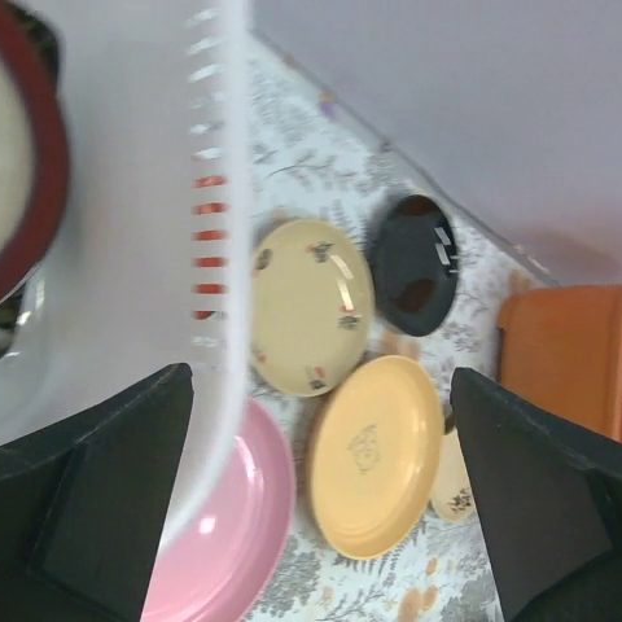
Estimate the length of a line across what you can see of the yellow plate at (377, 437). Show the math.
Real span ≈ 19.6 cm
Edges: (353, 558), (393, 356)
Span in the image = √((393 - 353)² + (558 - 356)²) = 206 px
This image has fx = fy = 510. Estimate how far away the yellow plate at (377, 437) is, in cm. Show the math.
Distance = focal length · real span / span in the image = 510 · 19.6 / 206 = 48.5 cm
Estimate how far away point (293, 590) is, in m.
0.460
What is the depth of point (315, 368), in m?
0.457
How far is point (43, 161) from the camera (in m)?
0.270
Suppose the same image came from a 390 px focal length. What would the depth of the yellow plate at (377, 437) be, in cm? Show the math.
Distance = focal length · real span / span in the image = 390 · 19.6 / 206 = 37.1 cm
